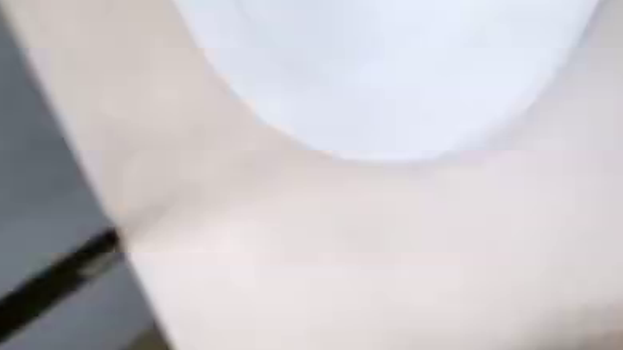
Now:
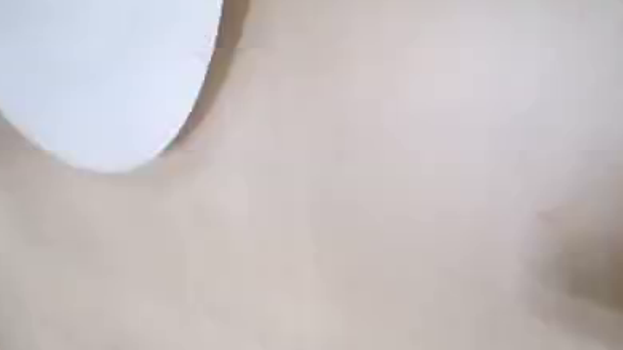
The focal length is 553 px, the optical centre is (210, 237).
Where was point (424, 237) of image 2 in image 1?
out of view
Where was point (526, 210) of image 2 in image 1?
out of view
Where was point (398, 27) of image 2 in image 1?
out of view
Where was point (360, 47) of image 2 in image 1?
out of view
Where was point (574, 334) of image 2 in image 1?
out of view
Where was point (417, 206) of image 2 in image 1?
out of view
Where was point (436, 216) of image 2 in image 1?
out of view
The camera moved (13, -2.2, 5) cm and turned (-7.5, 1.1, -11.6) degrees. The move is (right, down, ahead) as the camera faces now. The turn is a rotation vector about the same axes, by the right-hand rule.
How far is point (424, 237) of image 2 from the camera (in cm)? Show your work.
Same point in image 1: out of view, so can't triangulate
Estimated depth ≈ 11.0 cm
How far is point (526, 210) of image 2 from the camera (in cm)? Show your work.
Same point in image 1: out of view, so can't triangulate
Estimated depth ≈ 9.4 cm
